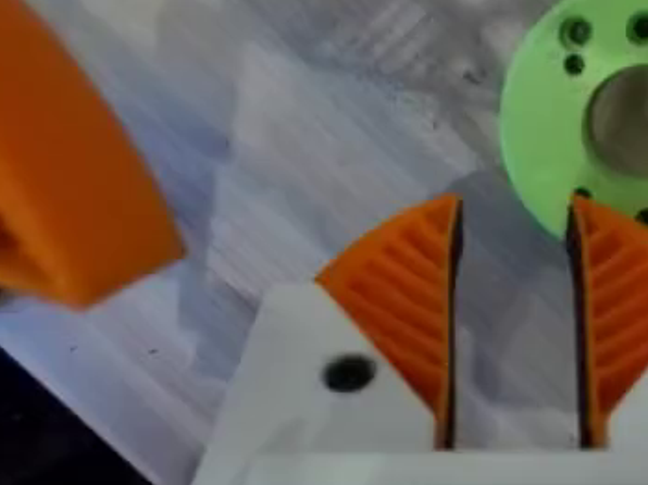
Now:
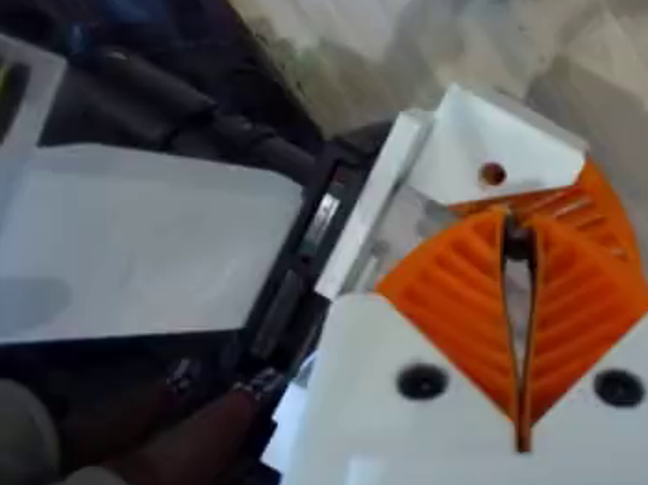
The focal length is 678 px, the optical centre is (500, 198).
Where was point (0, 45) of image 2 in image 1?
out of view
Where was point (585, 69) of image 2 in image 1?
out of view
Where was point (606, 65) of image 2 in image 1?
out of view
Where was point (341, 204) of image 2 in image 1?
out of view
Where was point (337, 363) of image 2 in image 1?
on the gripper
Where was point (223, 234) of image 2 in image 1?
out of view
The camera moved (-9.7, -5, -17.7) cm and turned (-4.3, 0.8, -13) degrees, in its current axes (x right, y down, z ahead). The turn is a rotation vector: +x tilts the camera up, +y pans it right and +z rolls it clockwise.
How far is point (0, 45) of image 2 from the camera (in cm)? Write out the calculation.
In image 1: out of view, so can't triangulate
Depth by eye ≈ 14.3 cm
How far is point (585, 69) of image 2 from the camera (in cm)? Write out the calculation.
In image 1: out of view, so can't triangulate
Depth by eye ≈ 39.8 cm
